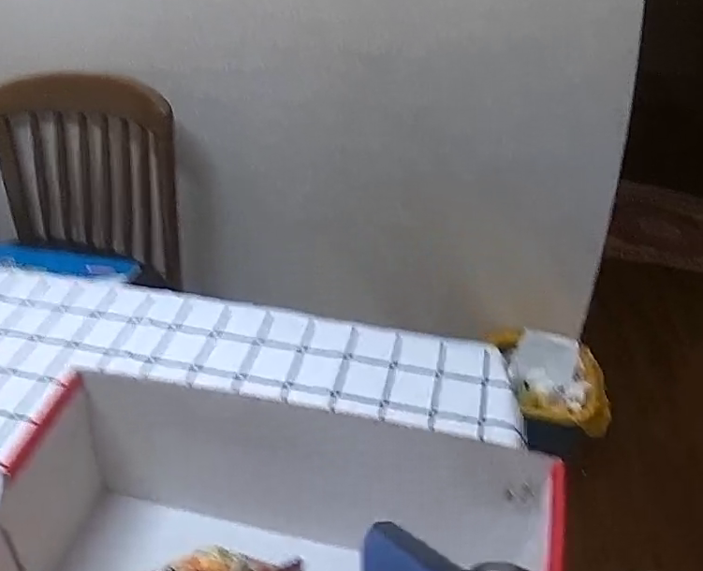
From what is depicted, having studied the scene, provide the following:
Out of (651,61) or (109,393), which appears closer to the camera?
(109,393)

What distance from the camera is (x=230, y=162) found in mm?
1256

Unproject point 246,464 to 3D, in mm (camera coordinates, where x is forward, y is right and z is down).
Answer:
(384, -58, 102)

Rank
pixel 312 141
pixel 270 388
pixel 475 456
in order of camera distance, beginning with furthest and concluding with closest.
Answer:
pixel 312 141
pixel 270 388
pixel 475 456

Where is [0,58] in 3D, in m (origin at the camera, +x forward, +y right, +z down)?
(1.176, -0.647, -0.461)

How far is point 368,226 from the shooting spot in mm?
1295

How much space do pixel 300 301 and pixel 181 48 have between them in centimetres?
54.7

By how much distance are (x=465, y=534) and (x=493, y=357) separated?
21.9cm

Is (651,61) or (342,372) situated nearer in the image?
(342,372)

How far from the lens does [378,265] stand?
1.336 m

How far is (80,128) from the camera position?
4.018 feet

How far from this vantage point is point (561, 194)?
121.6cm

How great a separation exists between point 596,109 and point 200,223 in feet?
2.523

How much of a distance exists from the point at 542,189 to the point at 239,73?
0.565 m

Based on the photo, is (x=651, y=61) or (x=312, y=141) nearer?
(x=312, y=141)

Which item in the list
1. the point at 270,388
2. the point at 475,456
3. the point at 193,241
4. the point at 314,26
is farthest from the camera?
the point at 193,241

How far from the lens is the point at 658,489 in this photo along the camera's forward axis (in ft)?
4.742

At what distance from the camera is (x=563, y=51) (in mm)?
1081

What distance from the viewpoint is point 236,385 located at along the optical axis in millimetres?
524

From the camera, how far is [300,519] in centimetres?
39.8

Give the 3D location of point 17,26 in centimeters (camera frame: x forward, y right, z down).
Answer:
(113.8, -59.3, -50.7)

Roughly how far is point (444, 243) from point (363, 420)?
968 millimetres

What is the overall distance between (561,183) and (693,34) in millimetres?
1760
